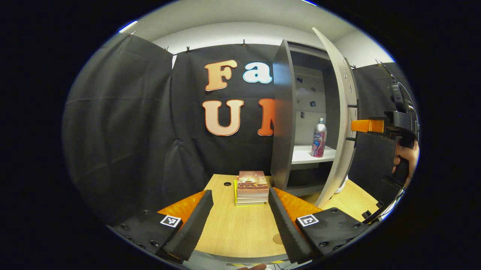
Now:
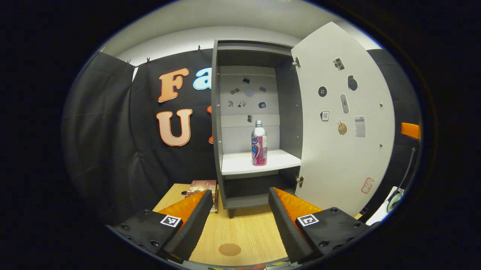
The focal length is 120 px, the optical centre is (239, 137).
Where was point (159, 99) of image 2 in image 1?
[206, 88]
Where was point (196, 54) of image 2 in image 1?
[242, 48]
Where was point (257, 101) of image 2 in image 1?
[309, 99]
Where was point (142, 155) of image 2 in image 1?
[182, 144]
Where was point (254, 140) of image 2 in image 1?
[317, 134]
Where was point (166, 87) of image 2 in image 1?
[214, 76]
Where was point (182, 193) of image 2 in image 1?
[225, 184]
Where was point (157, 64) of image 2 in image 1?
[199, 53]
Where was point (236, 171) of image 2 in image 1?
[303, 161]
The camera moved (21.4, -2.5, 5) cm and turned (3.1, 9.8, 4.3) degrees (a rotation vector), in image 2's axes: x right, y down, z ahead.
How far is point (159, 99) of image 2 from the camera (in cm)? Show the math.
Same point in image 1: (206, 88)
Lens distortion: too large to triangulate
Estimated depth ~ 80.6 cm
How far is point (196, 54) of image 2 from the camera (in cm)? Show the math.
Same point in image 1: (242, 48)
Lens distortion: too large to triangulate
Estimated depth ~ 81.6 cm
